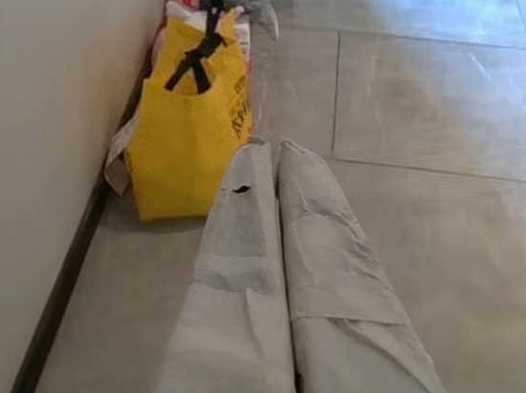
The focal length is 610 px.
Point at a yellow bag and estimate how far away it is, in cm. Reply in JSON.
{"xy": [195, 122], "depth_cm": 82.0}
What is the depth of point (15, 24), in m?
0.650
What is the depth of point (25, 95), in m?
0.691
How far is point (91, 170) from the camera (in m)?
0.951
